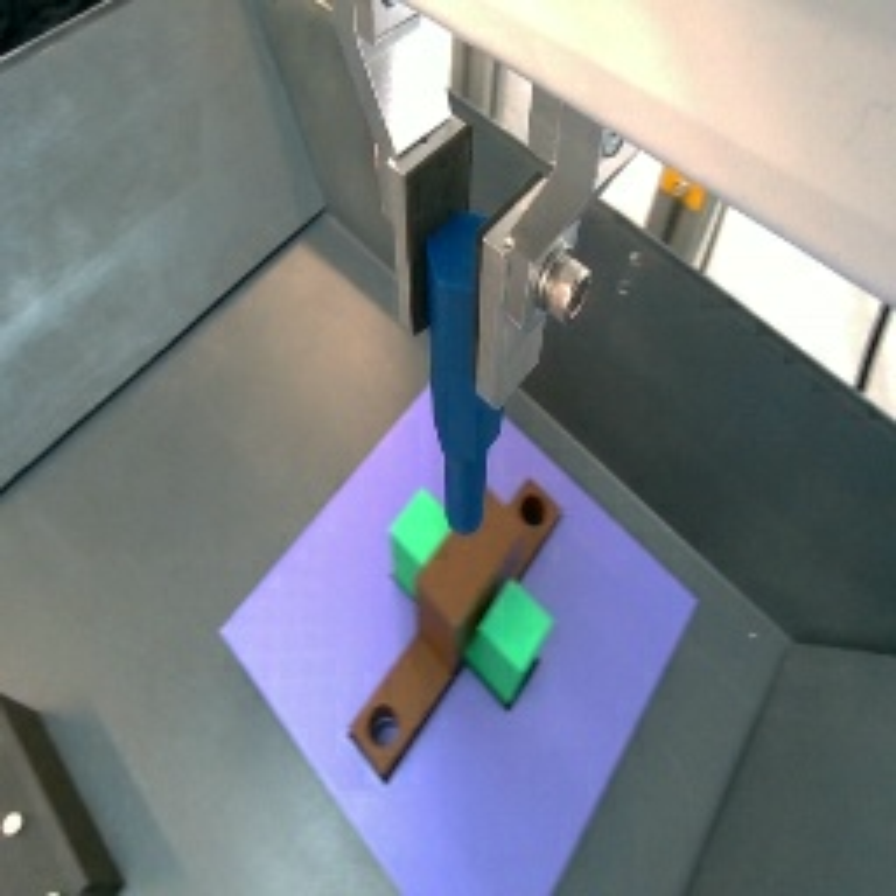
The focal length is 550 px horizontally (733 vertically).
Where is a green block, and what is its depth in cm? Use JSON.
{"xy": [505, 649], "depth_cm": 30.3}
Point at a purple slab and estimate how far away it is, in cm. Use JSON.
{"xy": [491, 799], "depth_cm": 32.3}
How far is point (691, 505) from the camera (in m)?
0.435
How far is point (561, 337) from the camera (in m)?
0.461
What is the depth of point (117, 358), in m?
0.492
